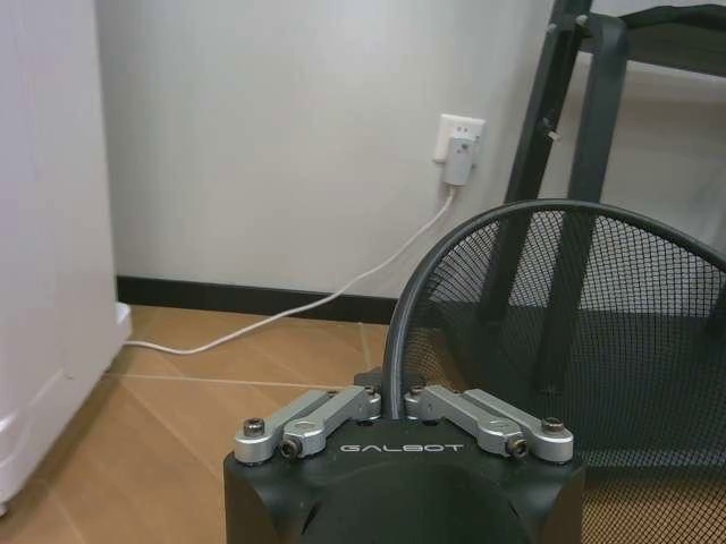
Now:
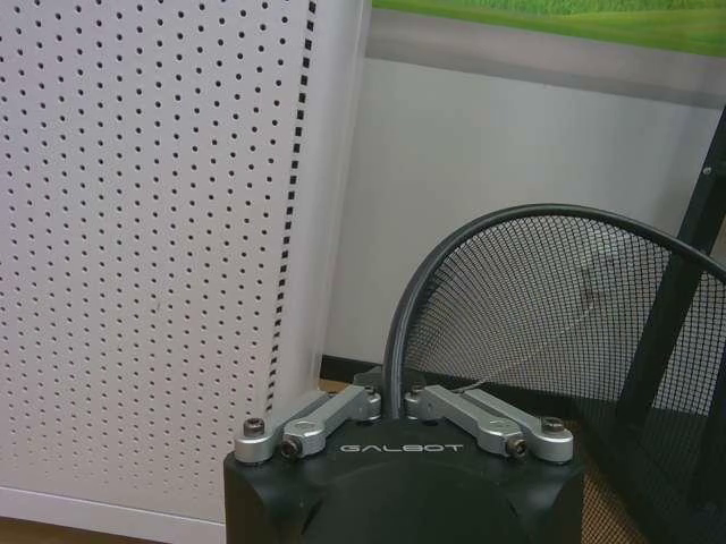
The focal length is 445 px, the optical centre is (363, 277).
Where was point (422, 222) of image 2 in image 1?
[251, 111]
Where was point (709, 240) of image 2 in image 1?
[556, 111]
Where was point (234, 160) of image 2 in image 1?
out of view
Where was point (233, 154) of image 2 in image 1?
out of view
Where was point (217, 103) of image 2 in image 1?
out of view
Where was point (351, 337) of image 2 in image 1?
[188, 256]
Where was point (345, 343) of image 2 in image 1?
[183, 264]
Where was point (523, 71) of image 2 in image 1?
out of view
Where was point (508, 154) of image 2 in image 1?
[343, 21]
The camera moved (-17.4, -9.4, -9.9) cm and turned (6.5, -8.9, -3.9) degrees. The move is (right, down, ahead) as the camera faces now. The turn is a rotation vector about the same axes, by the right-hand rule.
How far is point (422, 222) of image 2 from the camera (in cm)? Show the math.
Match in image 1: (251, 111)
Lens distortion: small
Corrected for the turn = (251, 111) rotated by (-6.5, 8.9, 3.9) degrees = (334, 165)
Parallax in x = 334 - 422 = -88 px
Pixels from centre = 334 - 363 = -29 px
Depth = (focal length * move right - pixels from centre * move ahead) / parallax = (445 * (-17.4) - (-29) * (-9.9)) / (-88) = (-7743 - 287.1) / (-88) = -8030.1 / (-88) = 91.3 cm
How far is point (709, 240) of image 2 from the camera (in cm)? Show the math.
Match in image 1: (556, 111)
Lens distortion: small
Corrected for the turn = (556, 111) rotated by (-6.5, 8.9, 3.9) degrees = (646, 171)
Parallax in y = 171 - 240 = -69 px
Pixels from centre = 171 - 277 = -106 px
Depth = (focal length * move down - pixels from centre * move ahead) / parallax = (445 * (-9.4) - (-106) * (-9.9)) / (-69) = (-4183 - 1049.4) / (-69) = -5232.4 / (-69) = 75.8 cm
